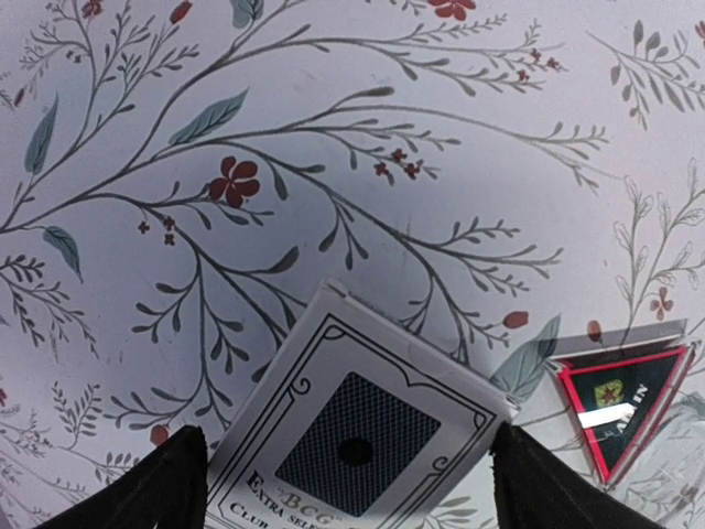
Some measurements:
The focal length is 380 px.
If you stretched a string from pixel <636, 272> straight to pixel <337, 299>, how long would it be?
roughly 10.2 cm
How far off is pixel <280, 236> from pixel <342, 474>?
roughly 7.3 cm
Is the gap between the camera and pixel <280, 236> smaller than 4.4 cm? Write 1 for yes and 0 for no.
0
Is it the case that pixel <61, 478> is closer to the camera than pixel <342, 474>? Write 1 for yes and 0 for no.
0
